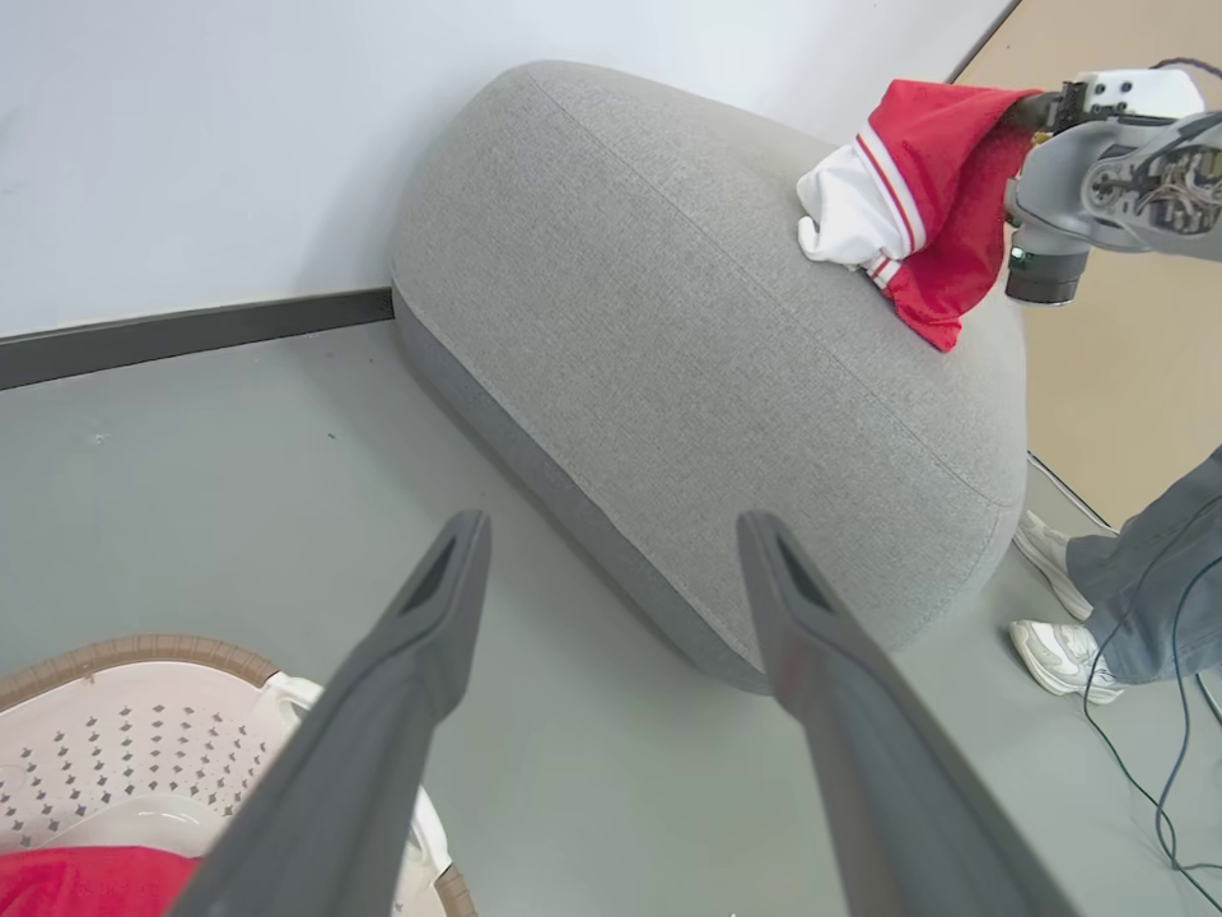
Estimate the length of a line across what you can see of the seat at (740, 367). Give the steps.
True size ≈ 51.8 cm
Endpoints: (476, 95), (965, 600)
Size in the image = √((965 - 476)² + (600 - 95)²) = 703 px
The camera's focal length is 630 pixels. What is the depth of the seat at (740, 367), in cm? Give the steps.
Distance = focal length × true size / size in the image = 630 × 51.8 / 703 = 46.4 cm
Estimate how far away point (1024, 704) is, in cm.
89.4
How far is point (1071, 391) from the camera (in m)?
1.615
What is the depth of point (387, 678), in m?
0.078
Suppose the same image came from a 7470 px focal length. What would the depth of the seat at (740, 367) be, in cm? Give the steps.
Distance = focal length × true size / size in the image = 7470 × 51.8 / 703 = 550.4 cm
